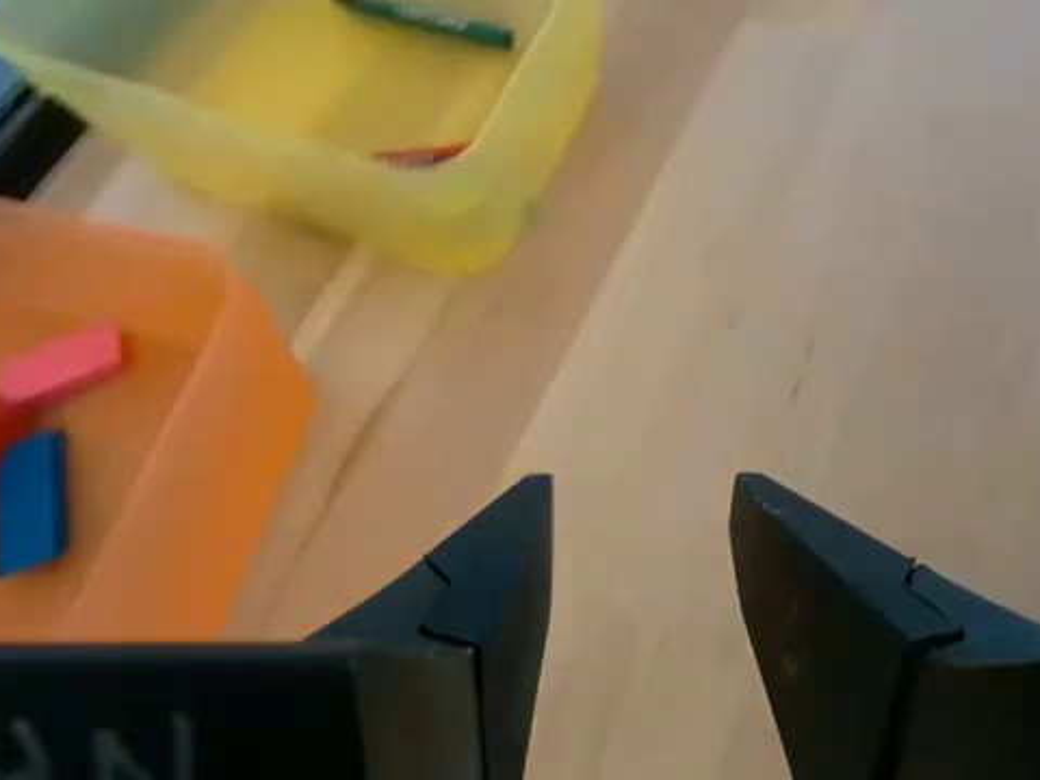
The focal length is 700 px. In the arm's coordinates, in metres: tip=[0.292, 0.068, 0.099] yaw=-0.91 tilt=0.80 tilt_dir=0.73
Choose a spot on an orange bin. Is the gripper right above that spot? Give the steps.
Orange bin: at (185, 432)
Where the gripper would land: (639, 623)
Gap right in the picture ≈ -0.118 m
Gap up in the picture ≈ 0.041 m
Picture right, in the arm's axes = (cos(yaw), sin(yaw)) = (cos(-0.91), sin(-0.91)) = (0.614, -0.790)
Picture up, in the arm's axes = (-sin(yaw), cos(yaw)) = (0.790, 0.614)
Move = gap right · picture right + gap up · picture up = -0.118 · (0.614, -0.790) + 0.041 · (0.790, 0.614) = (-0.040, 0.118) m
Goal = tip + move = (0.292, 0.068) + (-0.040, 0.118) = (0.252, 0.186) m
Distance to move = √((-0.040)² + 0.118²) = 0.125 m
Lined up (within 0.02 m)? 0.125 ≥ 0.02, so no
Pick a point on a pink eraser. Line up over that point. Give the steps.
Pink eraser: at (74, 360)
Where the gripper would land: (639, 623)
Gap right in the picture ≈ -0.202 m
Gap up in the picture ≈ 0.092 m
Picture right, in the arm's axes = (cos(yaw), sin(yaw)) = (cos(-0.91), sin(-0.91)) = (0.614, -0.790)
Picture up, in the arm's axes = (-sin(yaw), cos(yaw)) = (0.790, 0.614)
Move = gap right · picture right + gap up · picture up = -0.202 · (0.614, -0.790) + 0.092 · (0.790, 0.614) = (-0.051, 0.216) m
Goal = tip + move = (0.292, 0.068) + (-0.051, 0.216) = (0.241, 0.284) m
Distance to move = √((-0.051)² + 0.216²) = 0.222 m
Lined up to begin with (within 0.02 m)? 0.222 ≥ 0.02, so no
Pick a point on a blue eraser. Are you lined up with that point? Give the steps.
Blue eraser: at (31, 475)
Where the gripper would land: (639, 623)
Gap right in the picture ≈ -0.206 m
Gap up in the picture ≈ 0.049 m
Picture right, in the arm's axes = (cos(yaw), sin(yaw)) = (cos(-0.91), sin(-0.91)) = (0.614, -0.790)
Picture up, in the arm's axes = (-sin(yaw), cos(yaw)) = (0.790, 0.614)
Move = gap right · picture right + gap up · picture up = -0.206 · (0.614, -0.790) + 0.049 · (0.790, 0.614) = (-0.088, 0.193) m
Goal = tip + move = (0.292, 0.068) + (-0.088, 0.193) = (0.204, 0.261) m
Distance to move = √((-0.088)² + 0.193²) = 0.212 m
Lined up (within 0.02 m)? 0.212 ≥ 0.02, so no
